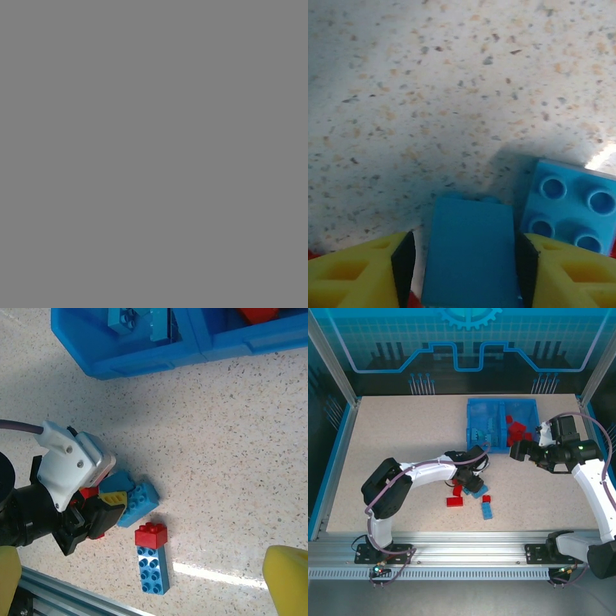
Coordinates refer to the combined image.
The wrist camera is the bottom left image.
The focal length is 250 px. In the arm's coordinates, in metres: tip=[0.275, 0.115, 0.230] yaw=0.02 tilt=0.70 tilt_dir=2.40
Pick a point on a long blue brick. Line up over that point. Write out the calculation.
Long blue brick: pixel (153, 568)
Going straight down, the gripper lands at: (243, 495)
Gap right in the picture: about -0.106 m
Gap up in the picture: about -0.097 m
Picture right, in the arm's axes = (cos(yaw), sin(yaw)) = (cos(0.02), sin(0.02)) = (1.000, 0.020)
Picture up, in the arm's axes = (-sin(yaw), cos(yaw)) = (-0.020, 1.000)
Move = gap right * picture right + gap up * picture up = -0.106 * (1.000, 0.020) + (-0.097) * (-0.020, 1.000) = (-0.104, -0.099) m
Goal = tip + move = (0.275, 0.115) + (-0.104, -0.099) = (0.171, 0.016) m
Length of the move = sqrt((-0.104)^2 + (-0.099)^2) = 0.144 m
Lined up to begin with (within 0.02 m)? 0.144 >= 0.02, so no
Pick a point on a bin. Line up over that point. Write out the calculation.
Bin: pixel (142, 362)
Going straight down, the gripper lands at: (243, 495)
Gap right in the picture: about -0.097 m
Gap up in the picture: about 0.152 m
Picture right, in the arm's axes = (cos(yaw), sin(yaw)) = (cos(0.02), sin(0.02)) = (1.000, 0.020)
Picture up, in the arm's axes = (-sin(yaw), cos(yaw)) = (-0.020, 1.000)
Move = gap right * picture right + gap up * picture up = -0.097 * (1.000, 0.020) + 0.152 * (-0.020, 1.000) = (-0.100, 0.150) m
Goal = tip + move = (0.275, 0.115) + (-0.100, 0.150) = (0.175, 0.265) m
Length of the move = sqrt((-0.100)^2 + 0.150^2) = 0.180 m
Lined up to begin with (within 0.02 m)? 0.180 >= 0.02, so no
